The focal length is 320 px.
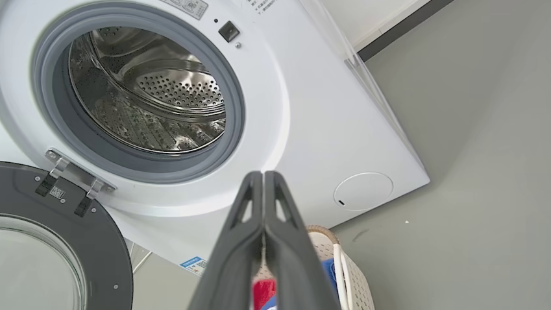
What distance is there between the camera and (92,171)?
0.602 metres

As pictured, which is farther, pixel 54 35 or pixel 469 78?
pixel 469 78

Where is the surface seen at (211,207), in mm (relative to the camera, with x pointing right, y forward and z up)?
(-132, 651, -107)

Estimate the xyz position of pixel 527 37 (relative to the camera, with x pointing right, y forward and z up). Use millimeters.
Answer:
(550, 716, 257)

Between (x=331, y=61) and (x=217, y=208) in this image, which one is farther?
(x=217, y=208)

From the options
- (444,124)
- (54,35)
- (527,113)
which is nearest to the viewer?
(54,35)

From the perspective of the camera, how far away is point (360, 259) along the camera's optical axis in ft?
2.127

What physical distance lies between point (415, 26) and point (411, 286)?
0.796 m

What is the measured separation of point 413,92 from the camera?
0.851 m

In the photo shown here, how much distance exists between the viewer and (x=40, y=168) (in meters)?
0.569

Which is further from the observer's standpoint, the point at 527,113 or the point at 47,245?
the point at 527,113

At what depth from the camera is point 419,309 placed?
52.5 cm

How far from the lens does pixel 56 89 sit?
504mm

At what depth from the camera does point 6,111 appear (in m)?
0.508

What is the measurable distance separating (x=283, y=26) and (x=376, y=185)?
352 millimetres

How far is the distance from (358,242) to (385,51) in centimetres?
65.3

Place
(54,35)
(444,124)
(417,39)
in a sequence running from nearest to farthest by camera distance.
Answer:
(54,35), (444,124), (417,39)

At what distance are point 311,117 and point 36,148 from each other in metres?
0.501

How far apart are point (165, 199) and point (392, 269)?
46.4 centimetres

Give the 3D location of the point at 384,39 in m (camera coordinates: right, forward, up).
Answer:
(0.340, 1.031, 0.362)

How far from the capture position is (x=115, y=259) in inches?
23.28

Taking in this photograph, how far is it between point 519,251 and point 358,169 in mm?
268

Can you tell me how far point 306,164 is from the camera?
1.887 ft
